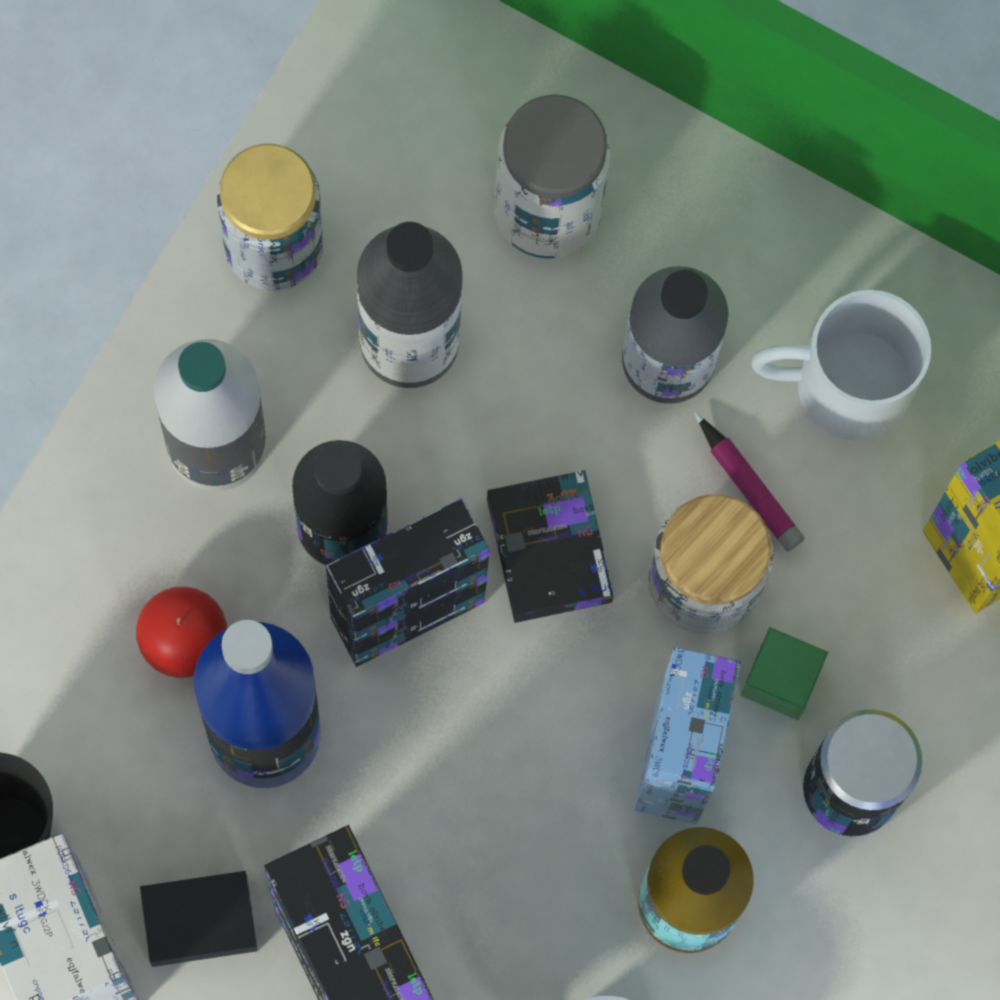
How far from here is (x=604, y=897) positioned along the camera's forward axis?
2568mm

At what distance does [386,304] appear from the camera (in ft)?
8.162

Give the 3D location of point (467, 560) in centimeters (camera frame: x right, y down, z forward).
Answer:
(-2.1, 3.9, 245.2)

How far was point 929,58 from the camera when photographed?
12.018 feet

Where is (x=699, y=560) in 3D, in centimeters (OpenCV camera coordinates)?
(13.2, 4.0, 252.2)

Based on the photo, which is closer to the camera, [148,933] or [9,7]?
[148,933]

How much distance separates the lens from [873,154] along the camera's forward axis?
259.9 cm

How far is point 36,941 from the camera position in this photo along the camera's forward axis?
238.2 cm

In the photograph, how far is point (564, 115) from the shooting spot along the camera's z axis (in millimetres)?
2546

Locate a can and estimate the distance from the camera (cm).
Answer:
[862, 772], 246.9 cm

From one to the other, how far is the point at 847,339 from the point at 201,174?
1.110 metres

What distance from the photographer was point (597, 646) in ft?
8.559

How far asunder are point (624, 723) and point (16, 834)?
0.417 m

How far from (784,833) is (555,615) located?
21.5 cm

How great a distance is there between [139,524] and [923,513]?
0.540m

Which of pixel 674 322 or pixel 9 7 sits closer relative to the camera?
pixel 674 322

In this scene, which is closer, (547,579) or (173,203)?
(547,579)

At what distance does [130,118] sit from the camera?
3630 mm
